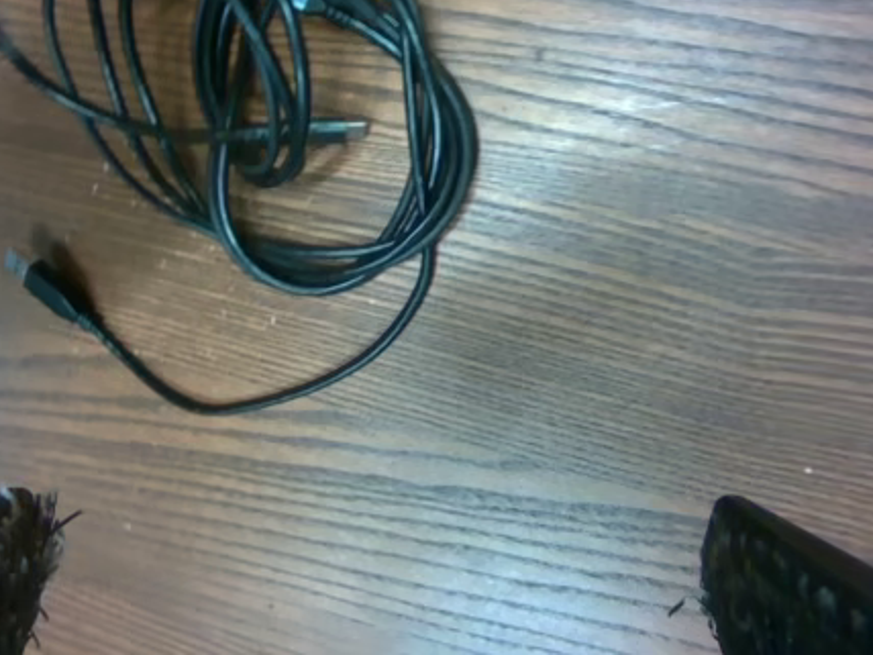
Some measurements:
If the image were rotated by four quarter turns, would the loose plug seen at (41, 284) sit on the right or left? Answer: left
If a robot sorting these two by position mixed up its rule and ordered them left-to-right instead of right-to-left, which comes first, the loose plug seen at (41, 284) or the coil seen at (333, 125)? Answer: the loose plug
